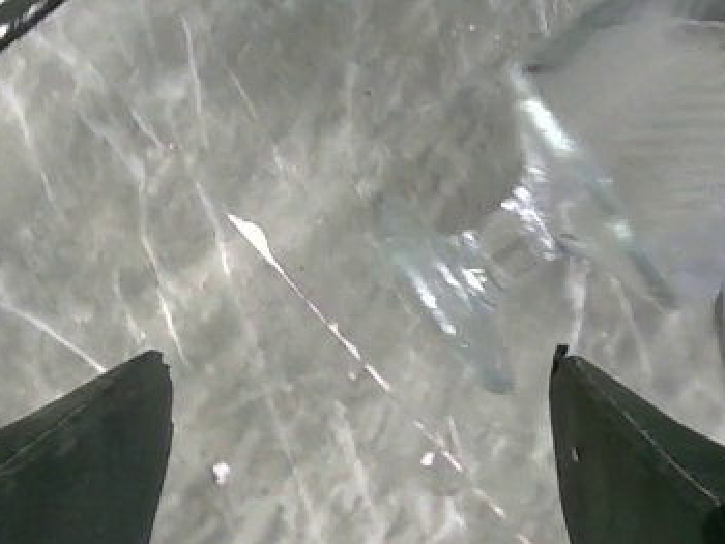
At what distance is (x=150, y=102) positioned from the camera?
1.050 feet

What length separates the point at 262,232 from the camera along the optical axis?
1.135 feet

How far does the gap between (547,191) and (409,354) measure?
8.58 inches

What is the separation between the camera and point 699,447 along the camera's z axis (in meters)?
0.098

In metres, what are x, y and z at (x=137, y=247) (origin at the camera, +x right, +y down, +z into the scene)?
(-0.088, -0.010, 0.322)

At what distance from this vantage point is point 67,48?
0.305 metres

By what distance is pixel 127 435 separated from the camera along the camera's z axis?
12.8 cm

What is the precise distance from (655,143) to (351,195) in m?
0.218

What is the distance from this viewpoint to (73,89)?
307 mm

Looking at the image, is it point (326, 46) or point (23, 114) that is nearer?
point (23, 114)

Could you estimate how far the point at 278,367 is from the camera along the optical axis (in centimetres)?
35.4

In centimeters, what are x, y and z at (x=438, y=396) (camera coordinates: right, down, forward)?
(3.7, 6.0, 39.5)

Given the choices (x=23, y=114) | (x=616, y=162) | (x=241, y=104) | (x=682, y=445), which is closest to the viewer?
(x=682, y=445)

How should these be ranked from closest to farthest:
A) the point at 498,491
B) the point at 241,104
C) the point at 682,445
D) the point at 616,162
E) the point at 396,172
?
the point at 682,445
the point at 616,162
the point at 241,104
the point at 396,172
the point at 498,491

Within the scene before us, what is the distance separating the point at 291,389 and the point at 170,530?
0.076 meters

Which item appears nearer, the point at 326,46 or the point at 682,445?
the point at 682,445

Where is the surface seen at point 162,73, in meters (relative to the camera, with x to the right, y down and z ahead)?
(-0.078, -0.078, 0.321)

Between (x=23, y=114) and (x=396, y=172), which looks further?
(x=396, y=172)

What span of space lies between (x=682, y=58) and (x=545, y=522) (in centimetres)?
33.3

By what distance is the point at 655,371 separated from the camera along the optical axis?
46.6cm

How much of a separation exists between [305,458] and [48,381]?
0.115 m

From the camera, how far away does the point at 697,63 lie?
152 mm

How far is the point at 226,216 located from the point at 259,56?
6.8cm
